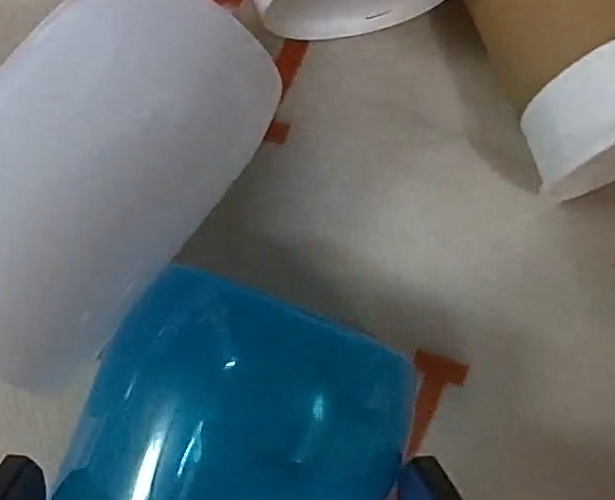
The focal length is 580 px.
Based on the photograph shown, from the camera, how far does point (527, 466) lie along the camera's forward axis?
0.160 metres

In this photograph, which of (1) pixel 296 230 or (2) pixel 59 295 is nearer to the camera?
(2) pixel 59 295

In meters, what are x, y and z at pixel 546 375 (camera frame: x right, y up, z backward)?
(0.074, -0.036, -0.164)

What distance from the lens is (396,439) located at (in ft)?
0.385

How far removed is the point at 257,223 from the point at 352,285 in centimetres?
3.2

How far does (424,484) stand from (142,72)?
102 millimetres

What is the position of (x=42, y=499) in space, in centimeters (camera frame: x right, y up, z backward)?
(-5.5, -5.2, -10.4)

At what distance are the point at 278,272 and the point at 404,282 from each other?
0.119 feet

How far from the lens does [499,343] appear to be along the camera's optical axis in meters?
0.164

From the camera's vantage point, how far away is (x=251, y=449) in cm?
10.2

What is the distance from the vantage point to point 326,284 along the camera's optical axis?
0.164m

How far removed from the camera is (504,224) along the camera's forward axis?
169mm

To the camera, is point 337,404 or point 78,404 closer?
point 337,404

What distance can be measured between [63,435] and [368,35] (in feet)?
0.510

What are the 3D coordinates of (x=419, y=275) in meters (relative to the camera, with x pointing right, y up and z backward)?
(0.032, -0.007, -0.166)

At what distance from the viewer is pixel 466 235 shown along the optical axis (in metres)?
0.168

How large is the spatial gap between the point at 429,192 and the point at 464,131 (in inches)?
0.92

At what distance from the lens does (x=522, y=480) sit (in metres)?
0.159

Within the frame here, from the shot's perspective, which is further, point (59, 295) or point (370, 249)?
point (370, 249)

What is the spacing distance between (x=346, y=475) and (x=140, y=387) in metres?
0.044

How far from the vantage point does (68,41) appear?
0.378 feet
